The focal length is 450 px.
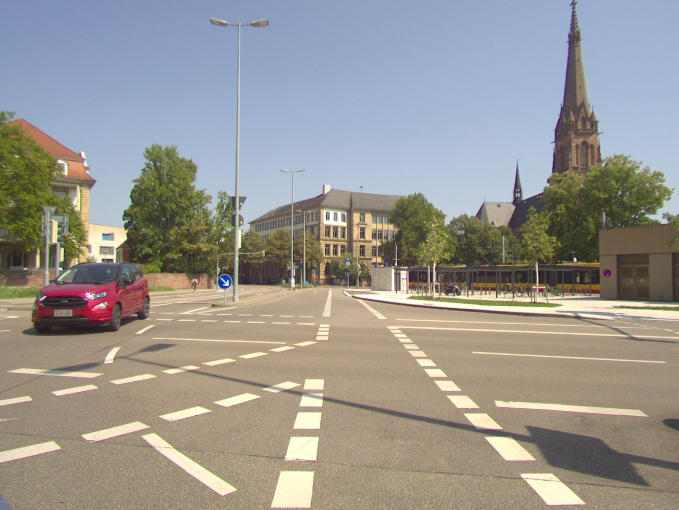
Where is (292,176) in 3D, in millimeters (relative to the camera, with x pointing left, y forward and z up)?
(4901, 46994, 7874)

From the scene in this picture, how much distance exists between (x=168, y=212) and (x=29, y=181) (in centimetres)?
2573

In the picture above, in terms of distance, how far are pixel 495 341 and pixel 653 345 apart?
3.06 metres

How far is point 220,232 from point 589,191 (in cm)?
6261

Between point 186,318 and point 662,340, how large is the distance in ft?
42.0

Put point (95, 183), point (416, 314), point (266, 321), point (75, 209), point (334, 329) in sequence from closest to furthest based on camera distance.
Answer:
point (334, 329)
point (266, 321)
point (416, 314)
point (75, 209)
point (95, 183)

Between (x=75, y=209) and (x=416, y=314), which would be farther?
(x=75, y=209)

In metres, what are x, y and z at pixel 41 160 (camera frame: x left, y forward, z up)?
(34.15, 51.32, 10.51)

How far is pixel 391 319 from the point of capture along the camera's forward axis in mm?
14668

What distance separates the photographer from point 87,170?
2693 inches

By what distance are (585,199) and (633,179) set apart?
12665mm

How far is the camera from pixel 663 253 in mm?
27312

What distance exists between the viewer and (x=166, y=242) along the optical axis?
230 feet

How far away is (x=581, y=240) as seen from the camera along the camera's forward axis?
7210 cm

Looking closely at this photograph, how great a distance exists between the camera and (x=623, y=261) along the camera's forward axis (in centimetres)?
2935

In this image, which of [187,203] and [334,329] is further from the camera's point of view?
[187,203]

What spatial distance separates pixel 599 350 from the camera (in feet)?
28.6

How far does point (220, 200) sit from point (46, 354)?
67352mm

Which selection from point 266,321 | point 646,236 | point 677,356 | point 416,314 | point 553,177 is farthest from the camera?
point 553,177

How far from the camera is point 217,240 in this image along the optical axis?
241 ft

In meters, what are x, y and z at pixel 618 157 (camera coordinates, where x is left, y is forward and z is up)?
(-44.50, 72.89, 15.09)

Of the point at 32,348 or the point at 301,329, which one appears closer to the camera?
the point at 32,348

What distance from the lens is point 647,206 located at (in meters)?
72.1
